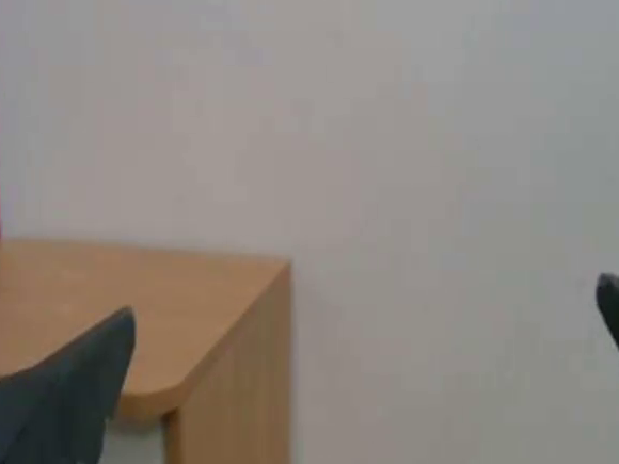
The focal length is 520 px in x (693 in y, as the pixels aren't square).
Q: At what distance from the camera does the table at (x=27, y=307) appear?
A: The depth is 0.469 meters.
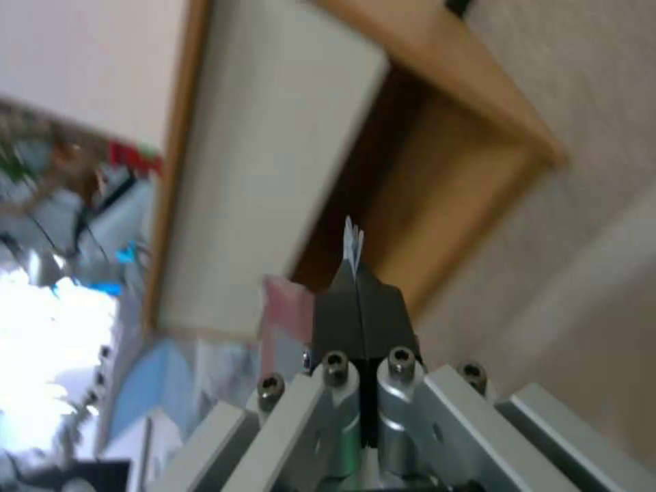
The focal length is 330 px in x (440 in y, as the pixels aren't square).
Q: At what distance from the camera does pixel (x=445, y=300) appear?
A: The depth is 0.561 meters.
